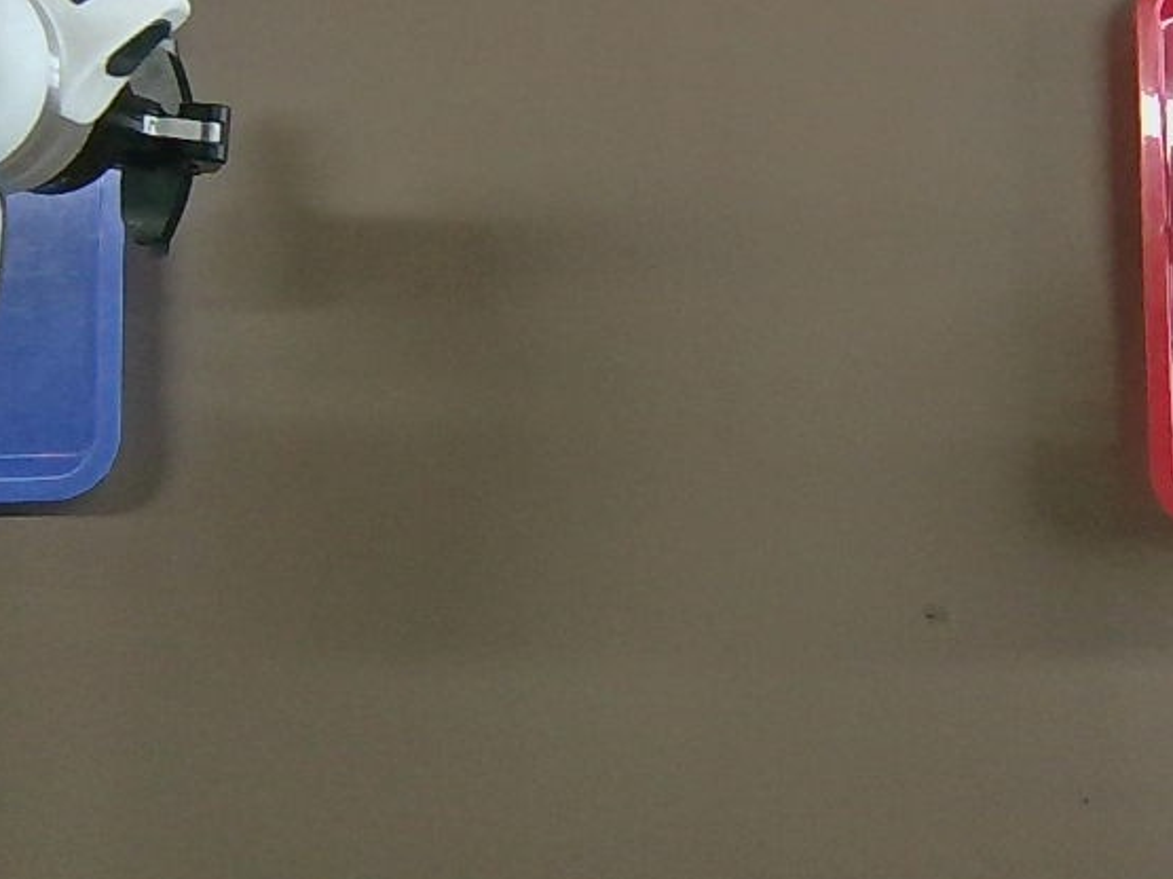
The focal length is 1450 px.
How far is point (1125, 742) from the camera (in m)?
0.82
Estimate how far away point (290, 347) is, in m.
0.85
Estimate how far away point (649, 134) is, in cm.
86.9
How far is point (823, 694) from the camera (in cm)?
82.9
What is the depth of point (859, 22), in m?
0.88
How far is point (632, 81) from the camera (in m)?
0.87
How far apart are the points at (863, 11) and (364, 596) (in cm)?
45.6
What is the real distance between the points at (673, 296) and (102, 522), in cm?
35.6
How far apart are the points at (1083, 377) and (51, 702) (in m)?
0.62
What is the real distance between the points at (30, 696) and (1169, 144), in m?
0.73
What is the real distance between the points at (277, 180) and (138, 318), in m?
0.11
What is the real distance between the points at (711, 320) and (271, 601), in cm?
30.3
